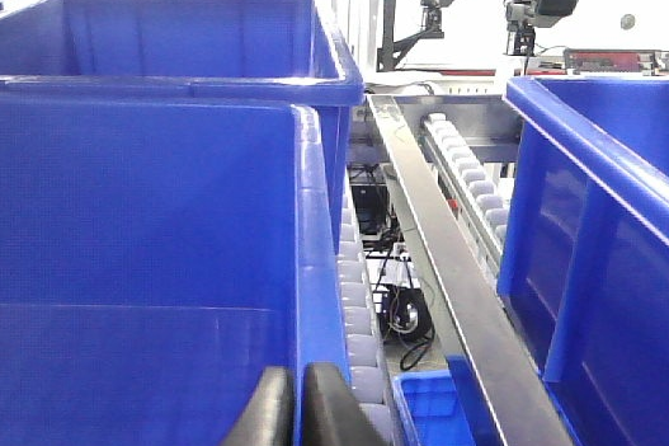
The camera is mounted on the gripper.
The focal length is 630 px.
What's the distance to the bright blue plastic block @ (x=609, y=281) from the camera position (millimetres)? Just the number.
329
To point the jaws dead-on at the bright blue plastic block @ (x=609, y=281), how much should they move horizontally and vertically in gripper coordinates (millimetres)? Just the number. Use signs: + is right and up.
+164, -64
